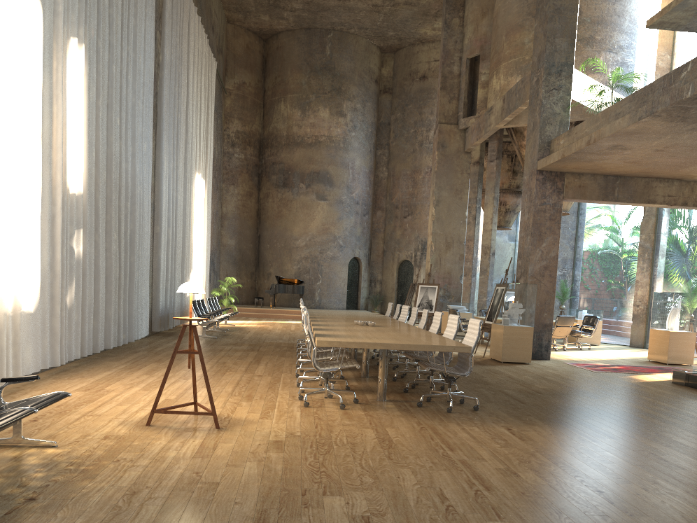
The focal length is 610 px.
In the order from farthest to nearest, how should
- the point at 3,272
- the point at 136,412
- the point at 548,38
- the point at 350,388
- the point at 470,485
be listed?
1. the point at 548,38
2. the point at 350,388
3. the point at 3,272
4. the point at 136,412
5. the point at 470,485

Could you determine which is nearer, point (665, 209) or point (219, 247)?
point (219, 247)

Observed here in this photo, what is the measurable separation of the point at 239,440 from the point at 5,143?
4.10 m

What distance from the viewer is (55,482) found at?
146 inches

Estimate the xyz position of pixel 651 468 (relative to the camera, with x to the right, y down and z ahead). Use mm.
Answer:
(2399, 1626, 4675)

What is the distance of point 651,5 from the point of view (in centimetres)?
1665

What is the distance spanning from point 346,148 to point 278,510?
23658mm

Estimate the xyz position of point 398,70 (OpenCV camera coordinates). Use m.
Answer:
(2.16, -8.14, 27.88)

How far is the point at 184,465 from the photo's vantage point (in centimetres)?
417

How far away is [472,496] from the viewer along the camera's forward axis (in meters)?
3.80

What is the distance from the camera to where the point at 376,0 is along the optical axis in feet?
77.0

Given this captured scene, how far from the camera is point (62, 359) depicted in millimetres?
8131

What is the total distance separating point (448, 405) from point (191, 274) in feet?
40.8

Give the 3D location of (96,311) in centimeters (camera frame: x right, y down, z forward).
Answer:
(-391, 78, 955)

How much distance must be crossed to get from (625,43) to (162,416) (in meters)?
15.0

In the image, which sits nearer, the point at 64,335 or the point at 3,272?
the point at 3,272

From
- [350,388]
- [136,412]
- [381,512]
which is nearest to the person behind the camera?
[381,512]

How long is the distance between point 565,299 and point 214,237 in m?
12.9

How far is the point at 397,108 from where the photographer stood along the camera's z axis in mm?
27721

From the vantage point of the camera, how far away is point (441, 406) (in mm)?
6893

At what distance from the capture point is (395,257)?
2716 cm

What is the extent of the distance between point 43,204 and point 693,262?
33.9 metres

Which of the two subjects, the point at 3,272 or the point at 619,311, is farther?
the point at 619,311
